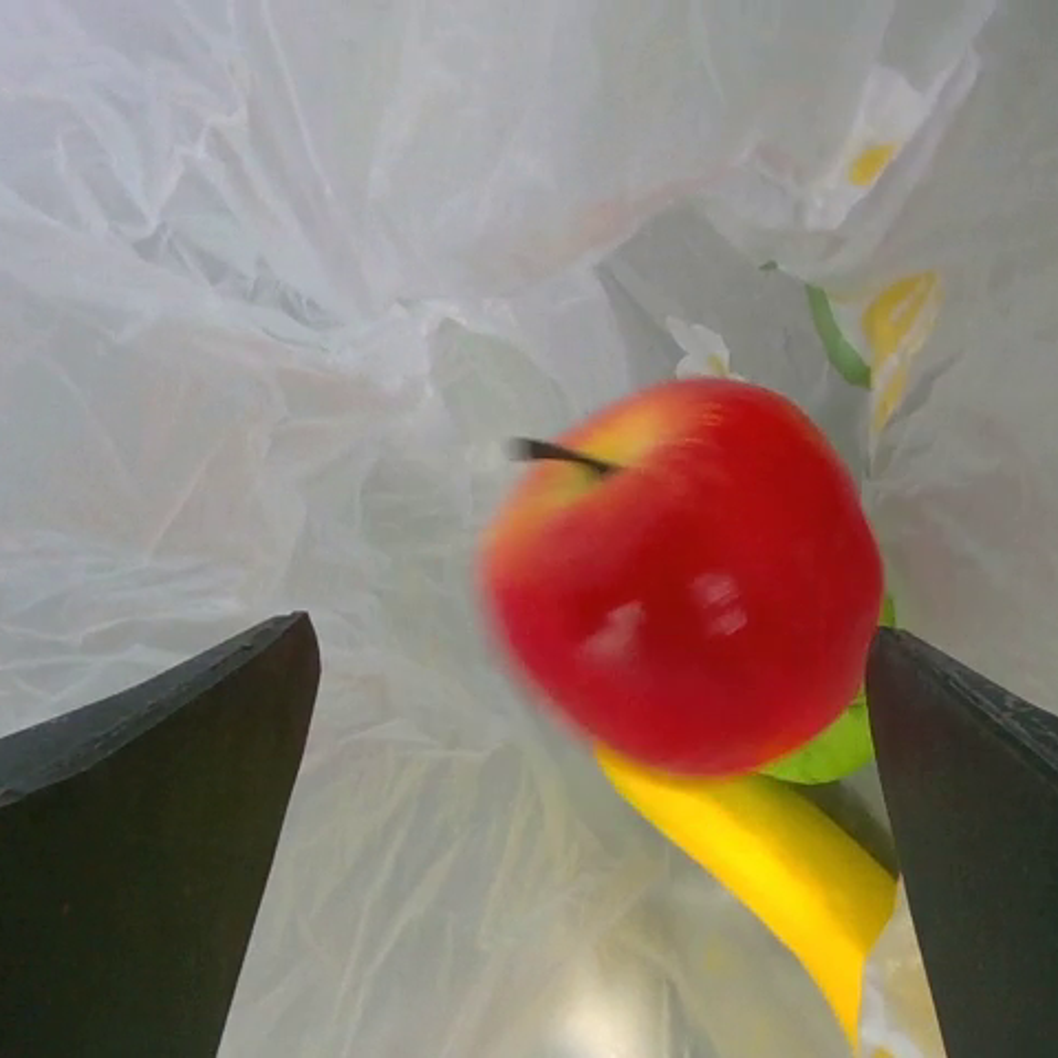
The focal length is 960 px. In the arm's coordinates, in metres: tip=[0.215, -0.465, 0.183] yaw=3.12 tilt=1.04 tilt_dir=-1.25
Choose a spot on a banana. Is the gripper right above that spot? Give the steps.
Banana: pixel (746, 825)
Going straight down, the gripper lands at: (870, 624)
Error right in the picture ≈ -0.030 m
Error up in the picture ≈ -0.059 m
Picture right, in the arm's axes = (cos(yaw), sin(yaw)) = (cos(3.12), sin(3.12)) = (-1.000, 0.022)
Picture up, in the arm's axes = (-sin(yaw), cos(yaw)) = (-0.022, -1.000)
Move = error right * picture right + error up * picture up = -0.030 * (-1.000, 0.022) + (-0.059) * (-0.022, -1.000) = (0.031, 0.058) m
New position = tip + move = (0.215, -0.465) + (0.031, 0.058) = (0.246, -0.407) m
Distance to move = sqrt(0.031^2 + 0.058^2) = 0.066 m
Lined up (within 0.02 m)? 0.066 >= 0.02, so no
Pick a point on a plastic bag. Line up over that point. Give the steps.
Plastic bag: pixel (162, 265)
Going straight down, the gripper lands at: (870, 624)
Error right in the picture ≈ -0.327 m
Error up in the picture ≈ 0.159 m
Picture right, in the arm's axes = (cos(yaw), sin(yaw)) = (cos(3.12), sin(3.12)) = (-1.000, 0.022)
Picture up, in the arm's axes = (-sin(yaw), cos(yaw)) = (-0.022, -1.000)
Move = error right * picture right + error up * picture up = -0.327 * (-1.000, 0.022) + 0.159 * (-0.022, -1.000) = (0.324, -0.166) m
New position = tip + move = (0.215, -0.465) + (0.324, -0.166) = (0.539, -0.631) m
Distance to move = sqrt(0.324^2 + (-0.166)^2) = 0.364 m
Lined up before the move (within 0.02 m)? 0.364 >= 0.02, so no
